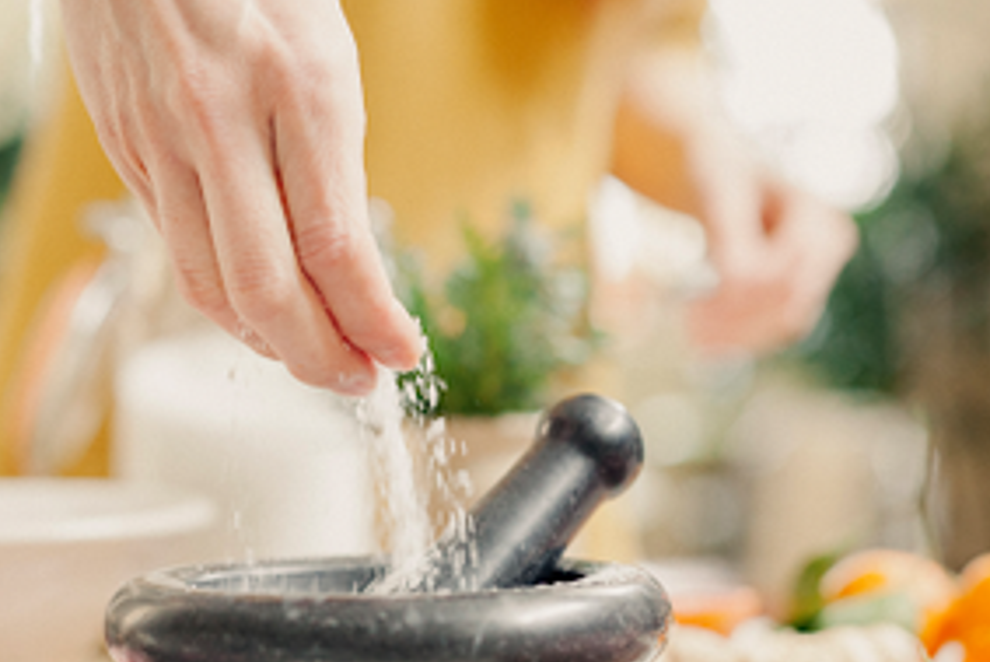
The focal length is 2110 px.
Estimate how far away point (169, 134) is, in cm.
54.4
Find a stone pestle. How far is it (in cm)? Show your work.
Position in the image: (533, 502)
Edges: (372, 590), (631, 418)
Span in the image = sqrt((631 - 372)^2 + (590 - 418)^2) = 311 px
Actual span: about 8.5 cm
Depth = focal length * actual span / span in the image = 2110 * 8.5 / 311 = 57.7 cm
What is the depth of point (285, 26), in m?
0.534
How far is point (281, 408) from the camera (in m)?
0.785
